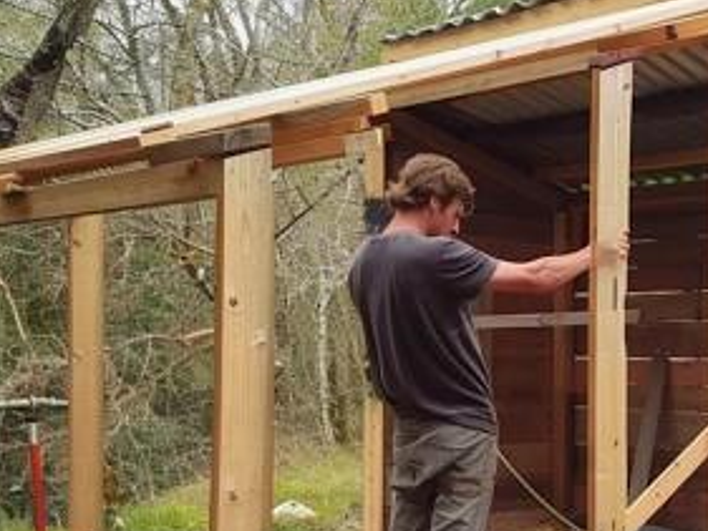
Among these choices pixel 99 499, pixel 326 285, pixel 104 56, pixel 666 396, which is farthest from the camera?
pixel 326 285

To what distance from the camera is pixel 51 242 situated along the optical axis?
33.8ft

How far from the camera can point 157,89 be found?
382 inches

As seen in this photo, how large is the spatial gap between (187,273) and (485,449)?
19.2 feet

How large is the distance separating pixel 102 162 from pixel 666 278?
385cm

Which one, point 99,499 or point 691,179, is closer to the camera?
point 99,499

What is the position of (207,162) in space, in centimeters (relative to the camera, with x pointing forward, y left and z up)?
(303, 33, 23)

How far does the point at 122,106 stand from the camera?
31.9 feet

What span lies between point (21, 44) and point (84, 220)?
467 cm

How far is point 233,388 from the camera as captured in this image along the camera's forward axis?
9.48 ft

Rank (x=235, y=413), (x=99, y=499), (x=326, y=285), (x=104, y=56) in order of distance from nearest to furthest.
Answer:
(x=235, y=413), (x=99, y=499), (x=104, y=56), (x=326, y=285)

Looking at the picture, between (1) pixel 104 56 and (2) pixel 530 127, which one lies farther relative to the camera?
(1) pixel 104 56

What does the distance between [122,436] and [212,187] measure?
8041 millimetres

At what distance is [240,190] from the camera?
2924 mm

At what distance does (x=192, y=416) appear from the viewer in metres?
11.1

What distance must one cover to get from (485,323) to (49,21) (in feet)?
14.7

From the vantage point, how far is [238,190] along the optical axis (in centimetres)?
292

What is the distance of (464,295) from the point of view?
12.6 ft

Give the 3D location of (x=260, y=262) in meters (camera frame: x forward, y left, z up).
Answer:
(2.94, 0.21, 0.00)

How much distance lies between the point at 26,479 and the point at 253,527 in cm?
754

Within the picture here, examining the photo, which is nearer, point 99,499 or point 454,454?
point 454,454

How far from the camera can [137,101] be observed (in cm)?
971

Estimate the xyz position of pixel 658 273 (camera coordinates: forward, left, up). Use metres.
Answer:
(6.75, -1.62, -0.03)
